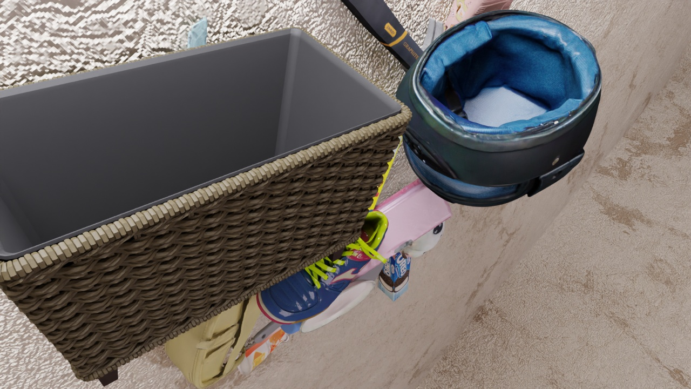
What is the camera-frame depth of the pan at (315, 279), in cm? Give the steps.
Opposite edges: (261, 312), (387, 219)
Physical size across the view ≈ 28.6 cm
Size in the image = √((387 - 261)² + (312 - 219)²) = 157 px
Focal length ≈ 500 px
Distance from the camera = focal length × physical size / size in the image = 500 × 28.6 / 157 = 91.1 cm
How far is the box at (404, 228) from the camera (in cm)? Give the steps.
Opposite edges: (357, 274), (451, 209)
Physical size across the view ≈ 19.5 cm
Size in the image = √((451 - 357)² + (274 - 209)²) = 114 px
Distance from the camera = focal length × physical size / size in the image = 500 × 19.5 / 114 = 85.5 cm
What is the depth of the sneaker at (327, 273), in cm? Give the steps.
Opposite edges: (262, 312), (387, 220)
Physical size across the view ≈ 21.5 cm
Size in the image = √((387 - 262)² + (312 - 220)²) = 155 px
Distance from the camera = focal length × physical size / size in the image = 500 × 21.5 / 155 = 69.4 cm
